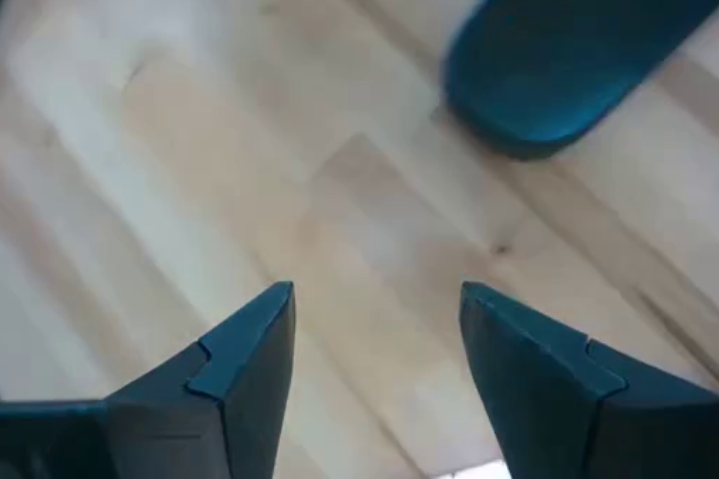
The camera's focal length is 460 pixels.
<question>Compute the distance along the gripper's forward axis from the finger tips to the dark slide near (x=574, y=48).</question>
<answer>11.0 centimetres.</answer>
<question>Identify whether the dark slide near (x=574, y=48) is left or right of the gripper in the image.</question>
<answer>Going by the photo, right.</answer>
